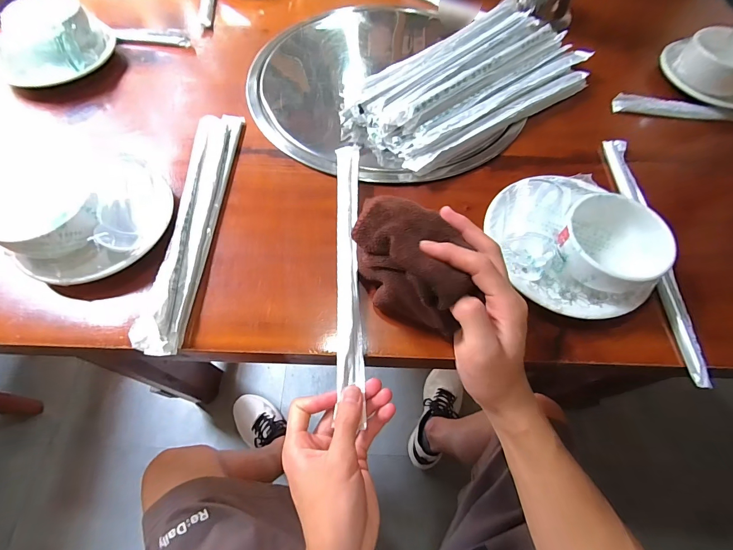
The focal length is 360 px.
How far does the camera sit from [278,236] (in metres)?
0.385

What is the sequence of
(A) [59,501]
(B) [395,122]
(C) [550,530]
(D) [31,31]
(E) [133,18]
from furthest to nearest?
(A) [59,501]
(E) [133,18]
(D) [31,31]
(B) [395,122]
(C) [550,530]

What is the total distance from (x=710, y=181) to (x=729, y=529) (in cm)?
116.2

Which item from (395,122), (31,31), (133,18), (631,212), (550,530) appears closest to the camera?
(550,530)

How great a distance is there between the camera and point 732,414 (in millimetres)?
997

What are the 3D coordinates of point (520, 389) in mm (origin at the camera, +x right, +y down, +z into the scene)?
(115, 85, 266)

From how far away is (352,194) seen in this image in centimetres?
38.2

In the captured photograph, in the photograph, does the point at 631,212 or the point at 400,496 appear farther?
the point at 400,496

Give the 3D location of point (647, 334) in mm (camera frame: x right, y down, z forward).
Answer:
(265, 56, 337)

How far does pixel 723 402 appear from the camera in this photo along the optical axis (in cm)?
100.8

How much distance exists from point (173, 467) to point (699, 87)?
846 millimetres

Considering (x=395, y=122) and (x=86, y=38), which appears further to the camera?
(x=86, y=38)

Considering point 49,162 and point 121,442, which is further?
point 121,442

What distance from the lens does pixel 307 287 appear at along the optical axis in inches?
14.02

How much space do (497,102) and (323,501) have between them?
45.7cm

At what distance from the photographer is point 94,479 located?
0.892 m

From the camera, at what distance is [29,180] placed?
42.4cm

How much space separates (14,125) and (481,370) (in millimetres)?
620

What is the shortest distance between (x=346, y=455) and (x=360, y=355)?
0.268 feet

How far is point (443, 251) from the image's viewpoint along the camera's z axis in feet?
0.870

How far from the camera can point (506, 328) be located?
0.254 m

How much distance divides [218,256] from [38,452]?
3.290 feet

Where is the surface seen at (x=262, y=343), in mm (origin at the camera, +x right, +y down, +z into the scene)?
(-96, 63, 329)
